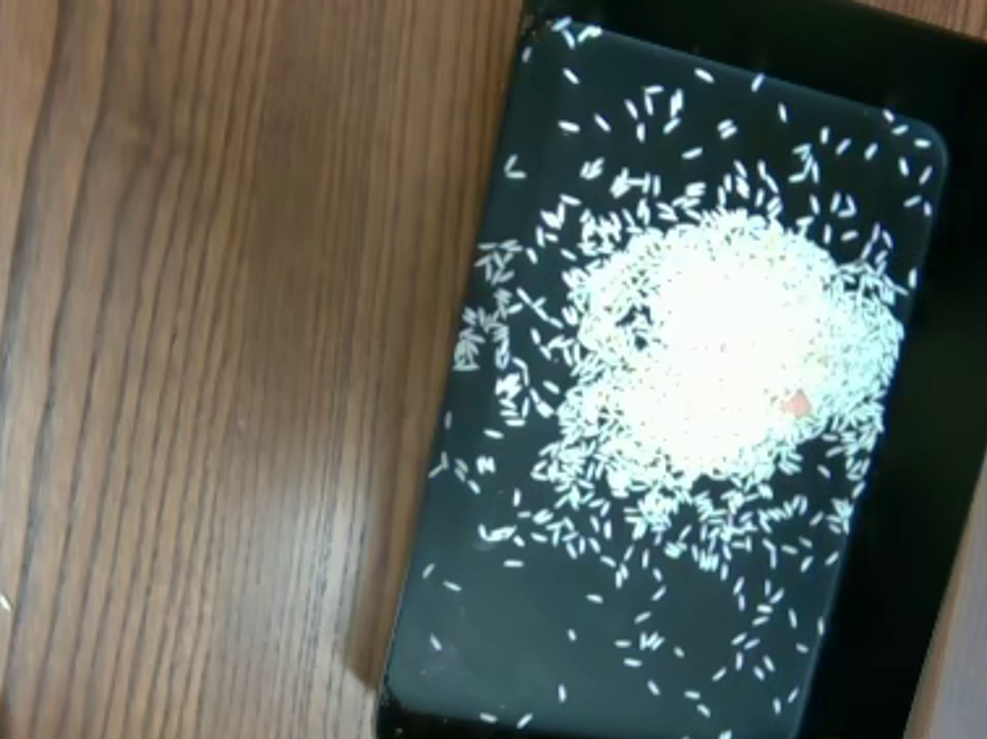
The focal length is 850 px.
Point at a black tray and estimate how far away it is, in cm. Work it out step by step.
Location: (531, 716)
Opposite edges: (455, 357), (978, 468)
Span in the image = √((978 - 455)² + (468 - 357)²) = 535 px
True span ≈ 18.4 cm
Depth = focal length · true span / span in the image = 850 · 18.4 / 535 = 29.2 cm
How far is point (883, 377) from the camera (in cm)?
31.6
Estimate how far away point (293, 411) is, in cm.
29.3
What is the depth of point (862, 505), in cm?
32.1
